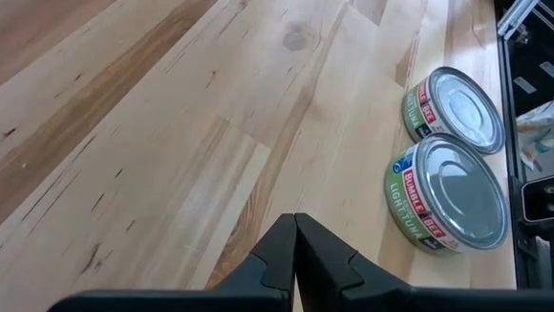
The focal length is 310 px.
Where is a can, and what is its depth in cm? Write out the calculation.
Location: (443, 190)
Endpoints: (413, 147), (476, 250)
Size in pixels = √((476 − 413)² + (250 − 147)²) = 121 px
Physical size ≈ 7.4 cm
Distance from the camera = focal length × physical size / size in pixels = 310 × 7.4 / 121 = 19.0 cm
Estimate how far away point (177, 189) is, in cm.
15.5
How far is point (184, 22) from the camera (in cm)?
20.1
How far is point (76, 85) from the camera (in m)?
0.15
